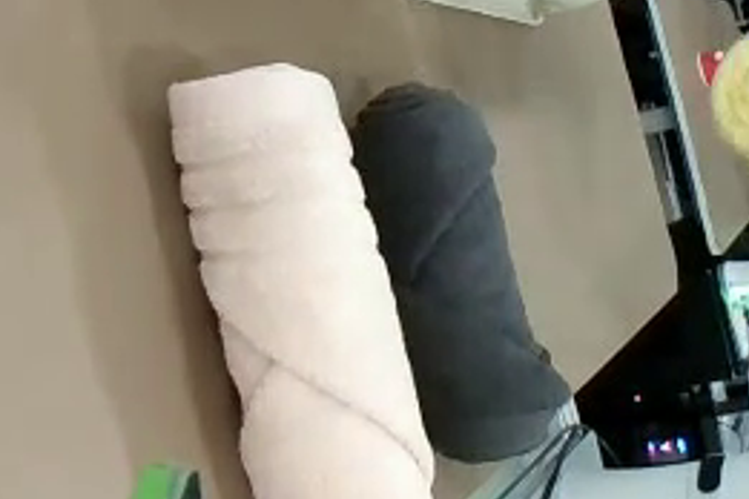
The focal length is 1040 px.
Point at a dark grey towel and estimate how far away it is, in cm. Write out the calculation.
Pixel: (492, 391)
Endpoints: (396, 87), (512, 454)
Size in pixels = √((512 − 396)² + (454 − 87)²) = 385 px
Real size ≈ 20.6 cm
Depth = focal length × real size / size in pixels = 1040 × 20.6 / 385 = 55.6 cm
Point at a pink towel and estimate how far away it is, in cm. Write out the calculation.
Pixel: (294, 276)
Endpoints: (225, 343), (393, 302)
Size in pixels = √((393 − 225)² + (343 − 302)²) = 173 px
Real size ≈ 7.2 cm
Depth = focal length × real size / size in pixels = 1040 × 7.2 / 173 = 43.3 cm
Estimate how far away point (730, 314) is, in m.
2.07
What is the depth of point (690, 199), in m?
2.04
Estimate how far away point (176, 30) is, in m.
0.46
